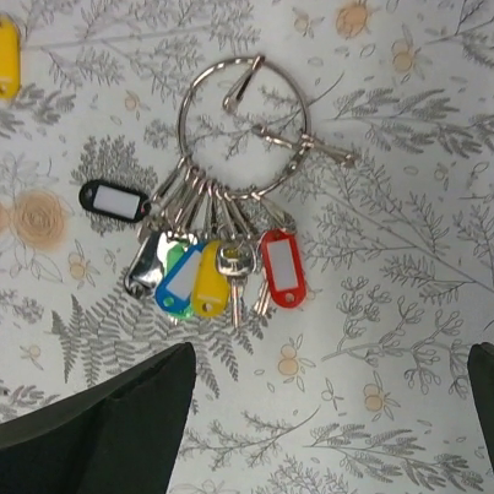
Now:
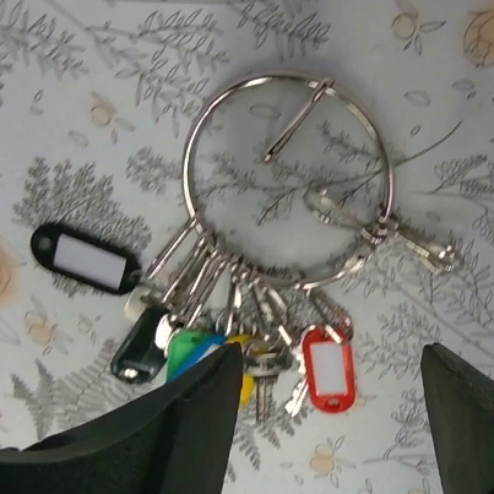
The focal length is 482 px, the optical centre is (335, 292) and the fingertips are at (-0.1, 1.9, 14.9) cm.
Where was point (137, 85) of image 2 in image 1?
[152, 82]
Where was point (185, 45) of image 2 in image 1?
[180, 55]
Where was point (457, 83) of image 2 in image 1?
[337, 50]
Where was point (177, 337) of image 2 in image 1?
[172, 250]
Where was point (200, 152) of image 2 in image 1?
[189, 116]
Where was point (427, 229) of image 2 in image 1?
[336, 145]
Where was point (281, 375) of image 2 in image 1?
[249, 277]
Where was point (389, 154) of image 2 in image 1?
[303, 98]
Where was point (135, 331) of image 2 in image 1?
[142, 250]
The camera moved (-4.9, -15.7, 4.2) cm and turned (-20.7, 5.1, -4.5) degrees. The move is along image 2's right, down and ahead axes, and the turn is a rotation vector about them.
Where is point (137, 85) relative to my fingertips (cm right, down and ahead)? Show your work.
In image 1: (152, 82)
Lens distortion: small
Without the rotation = (152, 82) rotated by (20.7, -5.1, 4.5) degrees = (69, -219)
Disparity in y = -219 - 85 = -304 px
Pixels from centre = -219 - 292 = -511 px
Depth = (focal length × move down - pixels from centre × move ahead) / disparity = (482 × (-15.7) - (-511) × 4.2) / (-304) = (-7567.4 - (-2146.2)) / (-304) = -5421.2 / (-304) = 17.8 cm
Right of the camera ≈ -7.4 cm
Down from the camera ≈ -7.8 cm
From the fingertips = (right, down, depth) - fingertips = (-7.4, -7.8, 17.8) - (-0.1, 1.9, 14.9) = (-7.3, -9.7, 2.9) cm
Between the fingers? no
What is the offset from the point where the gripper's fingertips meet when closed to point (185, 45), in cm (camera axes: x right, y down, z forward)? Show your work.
In image 1: (180, 55)
Lens distortion: small
Without the rotation = (180, 55) rotated by (20.7, -5.1, 4.5) degrees = (105, -261)
Disparity in y = -261 - 45 = -306 px
Pixels from centre = -261 - 292 = -553 px
Depth = (focal length × move down - pixels from centre × move ahead) / disparity = (482 × (-15.7) - (-553) × 4.2) / (-306) = (-7567.4 - (-2322.6)) / (-306) = -5244.8 / (-306) = 17.1 cm
Right of the camera = (x - centre x) × depth / focal length = (185 - 335) × 17.1 / 482 = -5.3 cm
Down from the camera = (y - centre y) × depth / focal length = (45 - 292) × 17.1 / 482 = -8.8 cm
From the fingertips = (right, down, depth) - fingertips = (-5.3, -8.8, 17.1) - (-0.1, 1.9, 14.9) = (-5.2, -10.7, 2.2) cm
Between the fingers? no
